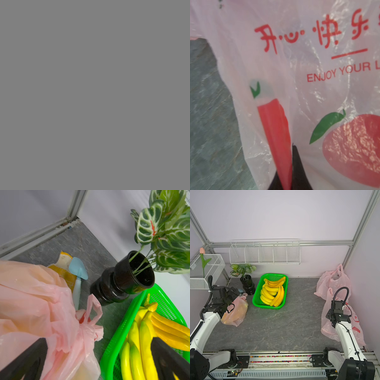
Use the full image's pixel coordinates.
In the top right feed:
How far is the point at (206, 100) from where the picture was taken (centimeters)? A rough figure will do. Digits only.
22
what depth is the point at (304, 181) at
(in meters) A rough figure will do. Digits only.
0.06
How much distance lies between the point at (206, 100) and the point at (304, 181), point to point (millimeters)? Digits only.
232
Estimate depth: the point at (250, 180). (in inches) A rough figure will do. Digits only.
8
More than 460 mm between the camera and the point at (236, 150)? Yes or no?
no
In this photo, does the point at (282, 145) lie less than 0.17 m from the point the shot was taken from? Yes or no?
yes
